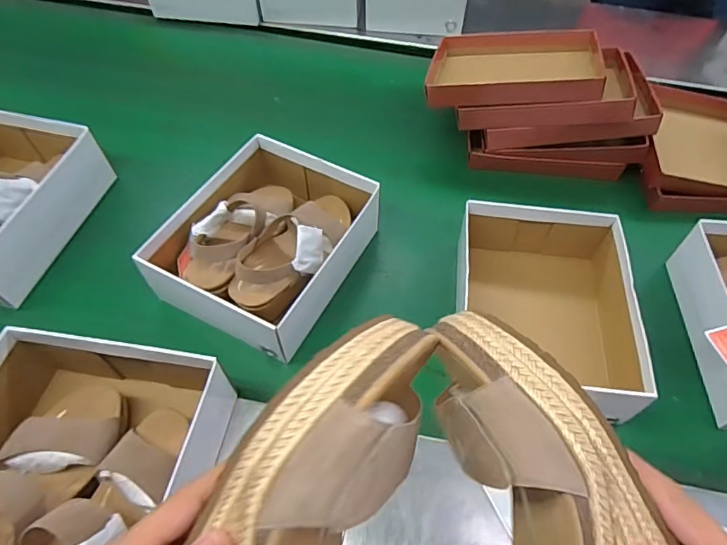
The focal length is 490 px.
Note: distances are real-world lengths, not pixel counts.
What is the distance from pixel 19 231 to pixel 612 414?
79.3cm

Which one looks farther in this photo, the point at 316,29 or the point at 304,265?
the point at 316,29

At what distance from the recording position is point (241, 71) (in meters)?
1.064

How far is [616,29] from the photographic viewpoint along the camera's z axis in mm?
1183

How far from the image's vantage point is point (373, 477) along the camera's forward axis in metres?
0.217

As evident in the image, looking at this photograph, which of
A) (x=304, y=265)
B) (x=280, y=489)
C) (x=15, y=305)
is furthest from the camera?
(x=15, y=305)

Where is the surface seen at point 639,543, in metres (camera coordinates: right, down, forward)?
(0.129, 0.127, 0.223)

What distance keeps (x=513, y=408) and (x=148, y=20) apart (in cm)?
128.0

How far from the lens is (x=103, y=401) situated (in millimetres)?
576

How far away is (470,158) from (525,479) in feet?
2.328

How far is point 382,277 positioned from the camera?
766mm

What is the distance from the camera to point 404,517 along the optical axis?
1.770 ft

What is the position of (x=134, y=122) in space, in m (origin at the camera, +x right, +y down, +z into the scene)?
(-0.423, -0.280, 0.936)

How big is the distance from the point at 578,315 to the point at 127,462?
606mm

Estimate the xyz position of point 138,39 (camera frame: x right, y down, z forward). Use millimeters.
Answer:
(-500, -522, 1117)

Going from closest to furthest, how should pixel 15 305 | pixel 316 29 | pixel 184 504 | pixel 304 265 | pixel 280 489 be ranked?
pixel 280 489
pixel 184 504
pixel 304 265
pixel 15 305
pixel 316 29

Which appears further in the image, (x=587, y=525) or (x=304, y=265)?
(x=304, y=265)

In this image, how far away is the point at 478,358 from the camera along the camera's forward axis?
257mm

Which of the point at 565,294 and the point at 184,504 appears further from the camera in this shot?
the point at 565,294

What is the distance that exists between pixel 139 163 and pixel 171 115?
15.5 centimetres

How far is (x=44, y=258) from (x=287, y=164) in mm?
368

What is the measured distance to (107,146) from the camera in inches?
34.64

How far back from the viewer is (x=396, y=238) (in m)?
0.824
